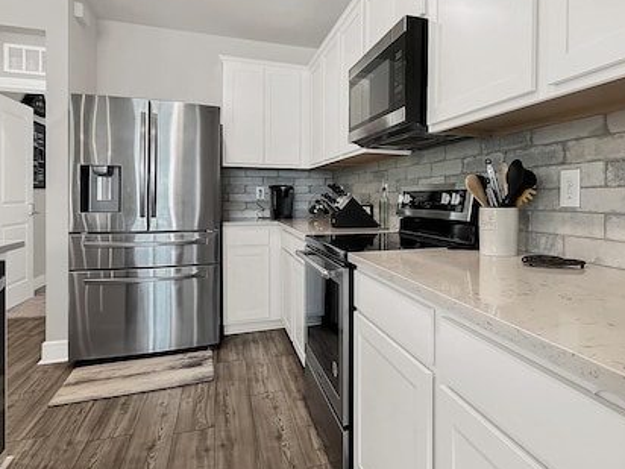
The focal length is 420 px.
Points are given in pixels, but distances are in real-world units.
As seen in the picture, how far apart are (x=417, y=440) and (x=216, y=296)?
2.40 meters

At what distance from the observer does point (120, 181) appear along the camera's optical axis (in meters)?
3.07

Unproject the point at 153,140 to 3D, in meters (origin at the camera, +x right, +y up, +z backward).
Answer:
(-1.08, 0.68, -3.07)

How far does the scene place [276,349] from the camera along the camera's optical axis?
3203 mm

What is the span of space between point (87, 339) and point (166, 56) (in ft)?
7.82

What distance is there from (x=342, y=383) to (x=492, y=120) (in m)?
1.10

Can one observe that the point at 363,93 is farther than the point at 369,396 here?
Yes

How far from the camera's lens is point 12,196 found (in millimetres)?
4682

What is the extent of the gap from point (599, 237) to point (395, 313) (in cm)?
65

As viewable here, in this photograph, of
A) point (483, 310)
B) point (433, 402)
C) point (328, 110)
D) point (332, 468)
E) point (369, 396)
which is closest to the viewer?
point (483, 310)

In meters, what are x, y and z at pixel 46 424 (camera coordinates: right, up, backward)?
(-1.28, -0.92, -2.40)

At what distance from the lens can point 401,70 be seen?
150 centimetres

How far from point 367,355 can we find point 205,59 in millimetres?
3374

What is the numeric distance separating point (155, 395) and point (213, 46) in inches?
115

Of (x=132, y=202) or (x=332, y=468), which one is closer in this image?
(x=332, y=468)

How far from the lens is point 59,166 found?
3086mm

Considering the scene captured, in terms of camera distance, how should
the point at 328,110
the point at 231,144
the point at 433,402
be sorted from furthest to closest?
1. the point at 231,144
2. the point at 328,110
3. the point at 433,402

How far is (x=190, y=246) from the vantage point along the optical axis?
3197 millimetres

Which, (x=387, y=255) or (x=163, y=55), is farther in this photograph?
(x=163, y=55)

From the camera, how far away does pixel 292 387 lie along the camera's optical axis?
258cm

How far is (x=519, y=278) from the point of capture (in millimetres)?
1011

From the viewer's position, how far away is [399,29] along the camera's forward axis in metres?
1.49

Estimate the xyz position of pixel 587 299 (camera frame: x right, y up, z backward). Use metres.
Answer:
(0.56, -0.13, -0.78)
